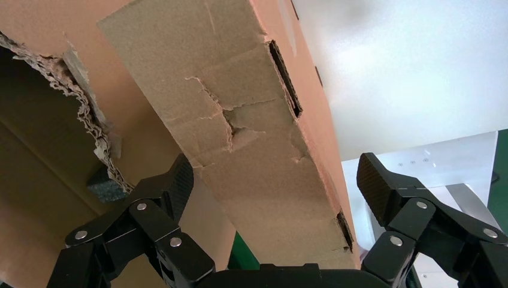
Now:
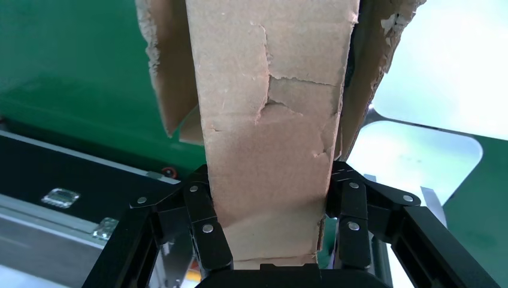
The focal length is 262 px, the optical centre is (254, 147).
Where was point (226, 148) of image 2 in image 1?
moved
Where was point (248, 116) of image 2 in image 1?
moved
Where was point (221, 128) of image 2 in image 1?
moved
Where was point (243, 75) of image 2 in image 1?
moved
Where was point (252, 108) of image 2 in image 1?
moved
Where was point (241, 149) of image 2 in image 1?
moved
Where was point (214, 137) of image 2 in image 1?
moved
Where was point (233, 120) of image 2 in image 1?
moved
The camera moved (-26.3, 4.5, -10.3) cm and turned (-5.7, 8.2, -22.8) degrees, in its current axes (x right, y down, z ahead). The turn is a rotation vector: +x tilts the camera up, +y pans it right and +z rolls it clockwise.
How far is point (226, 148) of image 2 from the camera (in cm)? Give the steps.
In image 1: it moved, so can't triangulate
Depth by eye ≈ 11.0 cm
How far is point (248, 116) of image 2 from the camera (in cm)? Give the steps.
In image 1: it moved, so can't triangulate
Depth by eye ≈ 10.4 cm
